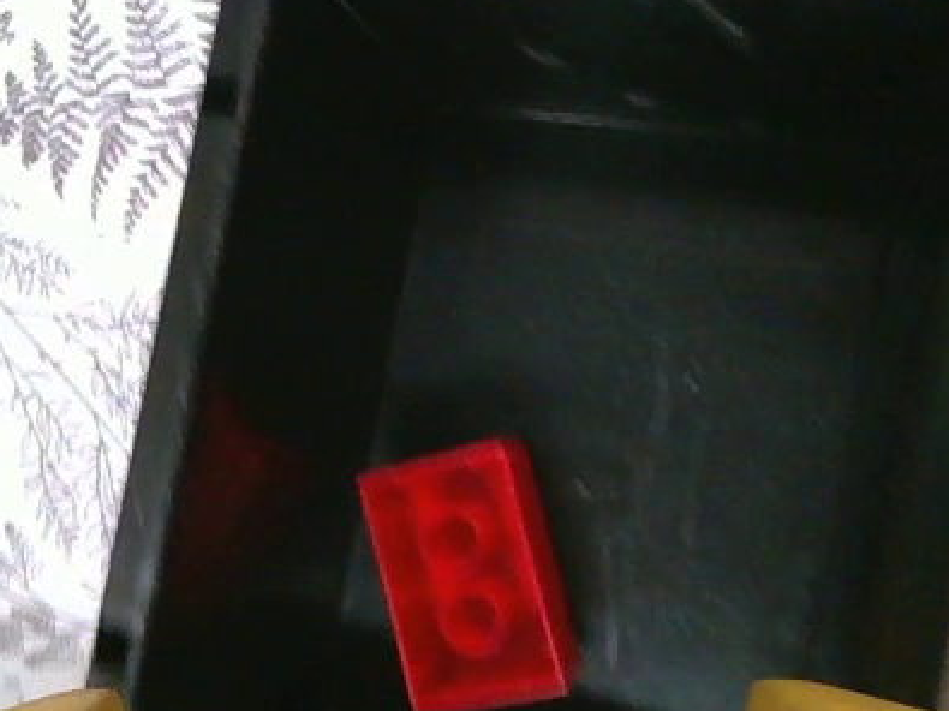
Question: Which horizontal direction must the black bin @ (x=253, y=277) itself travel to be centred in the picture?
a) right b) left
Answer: a)

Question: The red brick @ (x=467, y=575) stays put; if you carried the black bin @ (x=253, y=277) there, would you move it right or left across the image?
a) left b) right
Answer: b)

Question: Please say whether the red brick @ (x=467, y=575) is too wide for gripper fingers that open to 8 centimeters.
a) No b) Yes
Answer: a)

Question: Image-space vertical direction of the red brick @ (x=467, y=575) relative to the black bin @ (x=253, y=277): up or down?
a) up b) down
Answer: b)

